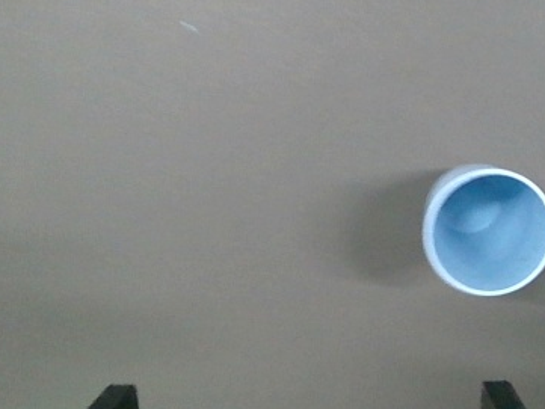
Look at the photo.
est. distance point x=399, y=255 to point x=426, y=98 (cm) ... 12.2
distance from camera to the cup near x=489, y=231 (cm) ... 42.5
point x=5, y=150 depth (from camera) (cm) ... 49.4
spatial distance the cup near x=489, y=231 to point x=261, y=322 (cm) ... 19.4
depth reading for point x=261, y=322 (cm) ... 47.9
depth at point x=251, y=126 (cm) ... 45.3
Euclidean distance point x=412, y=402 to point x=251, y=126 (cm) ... 25.7
